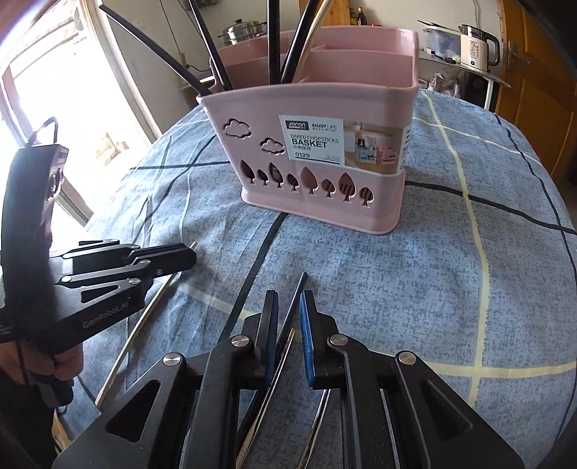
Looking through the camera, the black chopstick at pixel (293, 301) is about 139 millimetres away.
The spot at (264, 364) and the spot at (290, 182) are 131 millimetres apart.
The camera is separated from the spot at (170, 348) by 134 millimetres.
